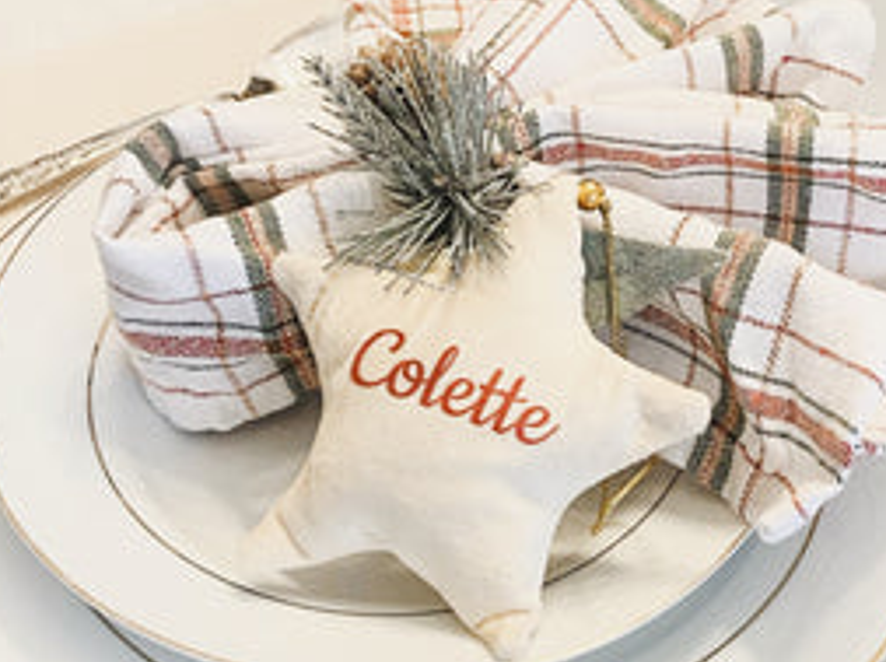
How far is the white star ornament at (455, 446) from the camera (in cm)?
40.3
